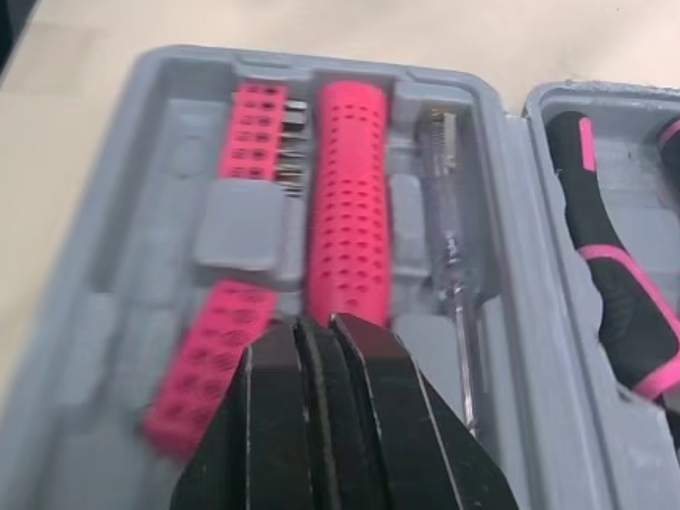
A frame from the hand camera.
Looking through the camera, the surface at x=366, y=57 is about 9.7 in away.
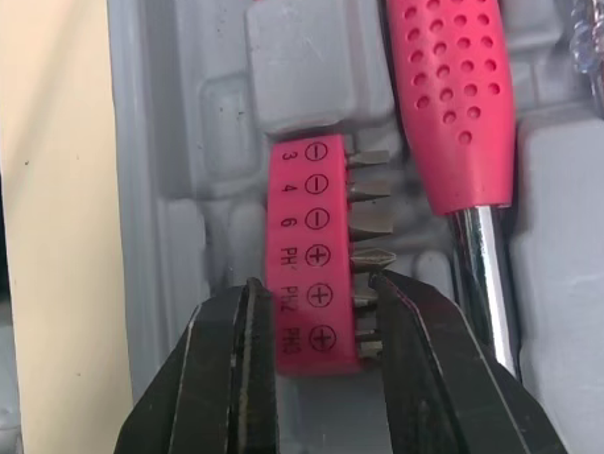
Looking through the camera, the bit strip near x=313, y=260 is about 3.8 in away.
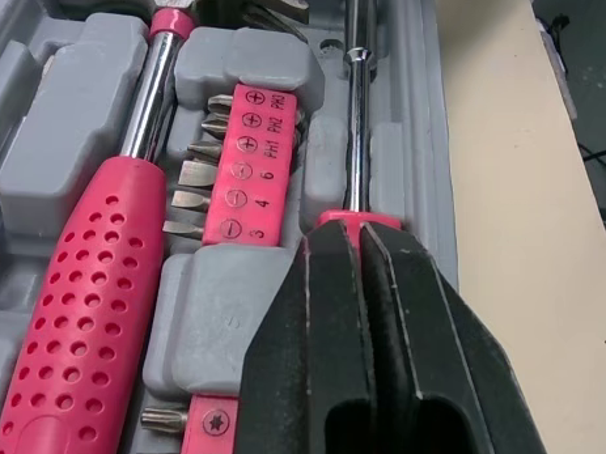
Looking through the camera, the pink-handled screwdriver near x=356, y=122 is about 5.0 in away.
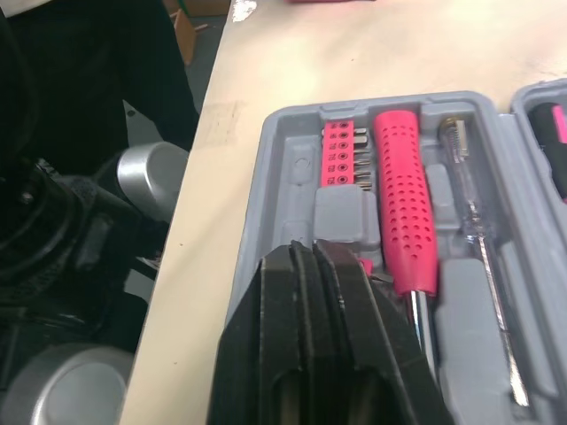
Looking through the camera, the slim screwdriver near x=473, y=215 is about 5.9 in away.
